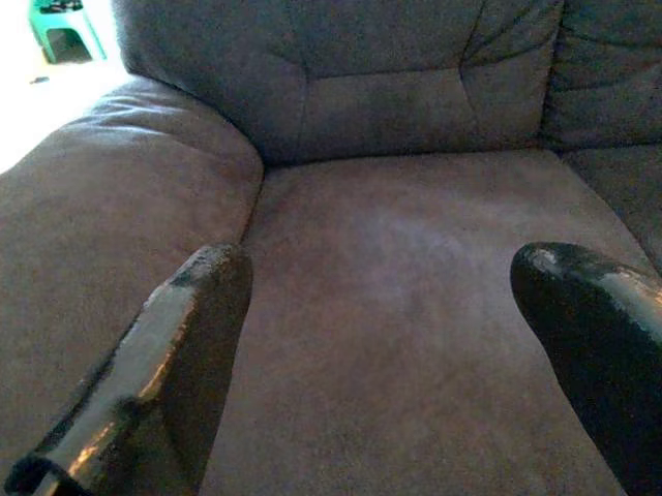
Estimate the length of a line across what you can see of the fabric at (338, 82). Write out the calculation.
Real span ≈ 56.7 cm
Endpoints: (167, 82), (545, 82)
Span in pixels = 545 - 167 = 378 px
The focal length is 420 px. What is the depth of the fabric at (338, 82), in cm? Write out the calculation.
Depth = focal length × real span / span in pixels = 420 × 56.7 / 378 = 63.0 cm
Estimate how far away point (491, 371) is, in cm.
37.2
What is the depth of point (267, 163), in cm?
66.4
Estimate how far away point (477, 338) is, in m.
0.39
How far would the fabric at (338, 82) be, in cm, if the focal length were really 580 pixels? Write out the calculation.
Depth = focal length × real span / span in pixels = 580 × 56.7 / 378 = 87.0 cm
